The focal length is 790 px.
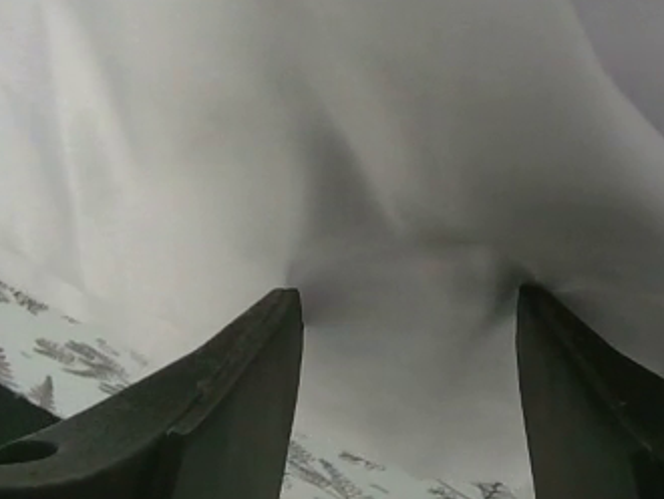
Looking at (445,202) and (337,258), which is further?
(337,258)

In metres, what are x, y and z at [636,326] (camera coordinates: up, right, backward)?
(-0.014, 0.054, -0.135)

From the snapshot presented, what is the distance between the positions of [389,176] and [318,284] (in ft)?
0.116

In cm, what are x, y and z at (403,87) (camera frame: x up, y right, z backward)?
(2.6, 1.1, -12.5)

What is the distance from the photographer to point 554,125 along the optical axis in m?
0.117

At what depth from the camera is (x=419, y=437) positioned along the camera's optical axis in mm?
189

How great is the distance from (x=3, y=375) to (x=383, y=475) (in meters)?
0.134

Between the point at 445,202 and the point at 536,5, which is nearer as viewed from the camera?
the point at 536,5

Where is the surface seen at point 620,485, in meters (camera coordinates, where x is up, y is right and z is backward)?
(-0.023, 0.028, -0.074)

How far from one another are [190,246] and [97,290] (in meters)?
0.042

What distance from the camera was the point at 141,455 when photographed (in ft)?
0.245

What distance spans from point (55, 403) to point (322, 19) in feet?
0.631

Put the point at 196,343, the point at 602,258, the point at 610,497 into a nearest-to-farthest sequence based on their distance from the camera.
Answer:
the point at 610,497
the point at 602,258
the point at 196,343

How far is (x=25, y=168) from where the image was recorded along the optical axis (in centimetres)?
18.8

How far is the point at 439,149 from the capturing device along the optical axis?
0.423ft

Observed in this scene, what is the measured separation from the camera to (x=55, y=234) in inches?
7.92

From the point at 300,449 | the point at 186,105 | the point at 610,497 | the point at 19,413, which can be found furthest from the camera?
the point at 19,413

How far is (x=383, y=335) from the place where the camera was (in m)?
0.164

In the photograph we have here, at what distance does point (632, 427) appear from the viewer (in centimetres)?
8.0

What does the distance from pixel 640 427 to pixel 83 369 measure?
197 mm

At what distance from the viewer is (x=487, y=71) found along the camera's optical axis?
11.6 cm

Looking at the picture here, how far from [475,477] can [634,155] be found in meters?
0.106

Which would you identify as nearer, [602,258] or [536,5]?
[536,5]
